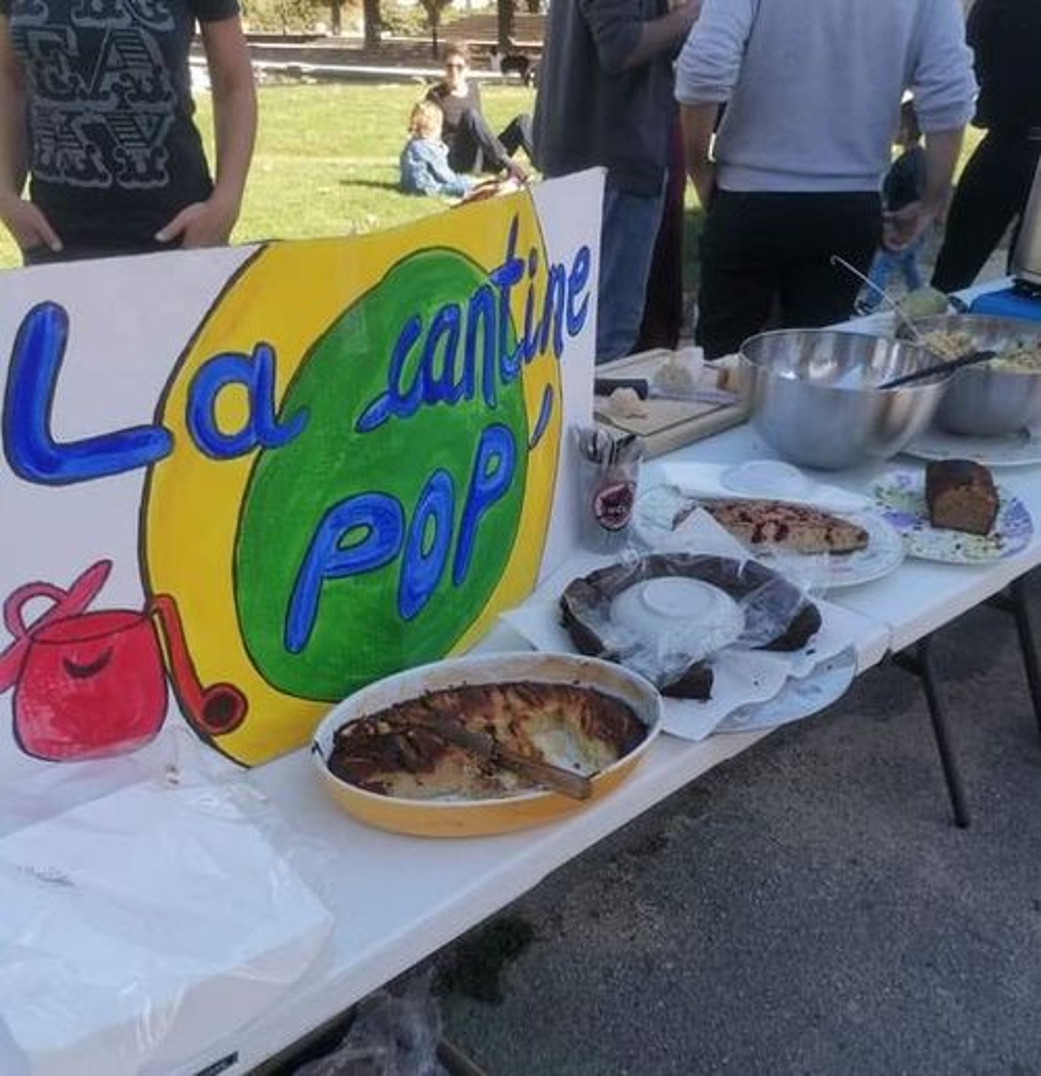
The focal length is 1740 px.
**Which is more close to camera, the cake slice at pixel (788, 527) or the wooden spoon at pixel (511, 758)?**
The wooden spoon

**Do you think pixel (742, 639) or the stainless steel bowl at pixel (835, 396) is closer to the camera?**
Pixel (742, 639)

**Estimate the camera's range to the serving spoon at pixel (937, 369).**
2.29 m

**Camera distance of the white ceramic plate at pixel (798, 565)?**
2.01 m

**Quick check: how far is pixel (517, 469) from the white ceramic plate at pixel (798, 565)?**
0.36 m

